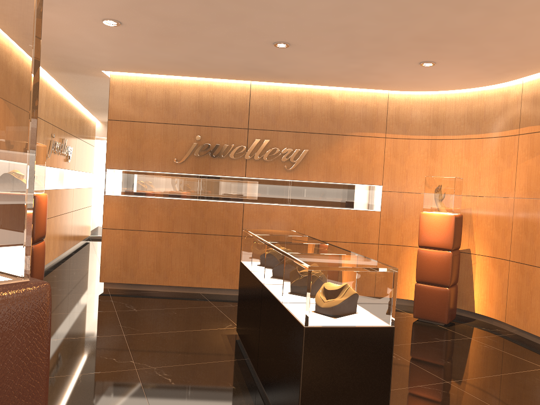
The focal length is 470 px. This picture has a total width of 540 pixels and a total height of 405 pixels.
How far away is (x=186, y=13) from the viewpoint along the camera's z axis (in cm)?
448

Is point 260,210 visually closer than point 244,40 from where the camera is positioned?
No

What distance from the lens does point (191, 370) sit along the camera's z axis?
167 inches

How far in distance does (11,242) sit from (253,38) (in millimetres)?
4720

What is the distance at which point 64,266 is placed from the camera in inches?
348

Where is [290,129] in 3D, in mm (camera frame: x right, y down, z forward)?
(314, -1122, 7235)

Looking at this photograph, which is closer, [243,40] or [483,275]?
[243,40]

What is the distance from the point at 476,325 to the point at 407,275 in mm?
1235

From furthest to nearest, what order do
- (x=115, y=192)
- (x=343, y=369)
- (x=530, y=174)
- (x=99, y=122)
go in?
(x=99, y=122) → (x=115, y=192) → (x=530, y=174) → (x=343, y=369)

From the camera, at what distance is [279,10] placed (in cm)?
426

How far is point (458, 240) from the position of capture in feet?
20.8

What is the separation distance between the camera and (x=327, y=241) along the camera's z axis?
730cm

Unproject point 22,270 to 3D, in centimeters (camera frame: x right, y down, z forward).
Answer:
(-40, 11, 76)

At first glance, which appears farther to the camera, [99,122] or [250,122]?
[99,122]

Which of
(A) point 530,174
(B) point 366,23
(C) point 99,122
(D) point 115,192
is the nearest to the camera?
(B) point 366,23

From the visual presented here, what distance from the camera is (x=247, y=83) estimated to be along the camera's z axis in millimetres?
7193

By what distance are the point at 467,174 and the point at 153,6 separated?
4904 millimetres

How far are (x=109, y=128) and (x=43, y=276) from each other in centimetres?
295

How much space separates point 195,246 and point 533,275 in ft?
15.3

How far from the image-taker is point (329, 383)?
291 centimetres

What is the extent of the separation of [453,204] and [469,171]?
91cm

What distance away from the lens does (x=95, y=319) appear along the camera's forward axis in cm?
562

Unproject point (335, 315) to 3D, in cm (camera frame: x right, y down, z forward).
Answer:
(41, 70, 290)
